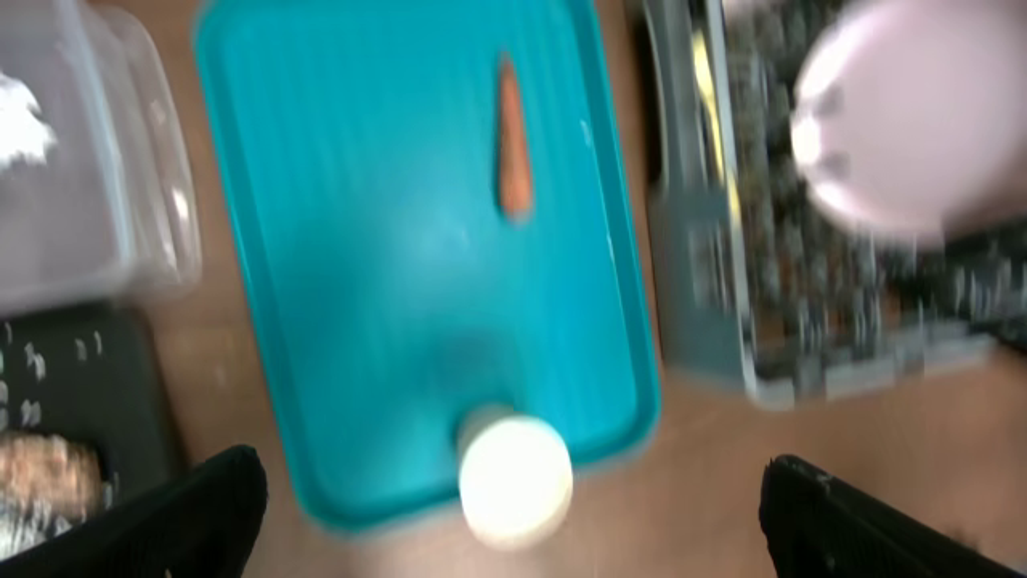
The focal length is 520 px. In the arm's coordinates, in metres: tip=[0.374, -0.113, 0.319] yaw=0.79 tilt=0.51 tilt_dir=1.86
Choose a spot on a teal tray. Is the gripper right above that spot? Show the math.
Teal tray: pixel (437, 312)
Spot straight below the gripper: (405, 326)
Error right in the image ≈ 0.025 m
Error up in the image ≈ 0.012 m
Image right, in the arm's axes = (cos(yaw), sin(yaw)) = (cos(0.79), sin(0.79)) = (0.704, 0.710)
Image up, in the arm's axes = (-sin(yaw), cos(yaw)) = (-0.710, 0.704)
Move = error right × image right + error up × image up = 0.025 × (0.704, 0.710) + 0.012 × (-0.710, 0.704) = (0.009, 0.026) m
Goal = tip + move = (0.374, -0.113) + (0.009, 0.026) = (0.383, -0.087) m
Length of the move = √(0.009² + 0.026²) = 0.028 m
Lined up (within 0.02 m)? 0.028 ≥ 0.02, so no
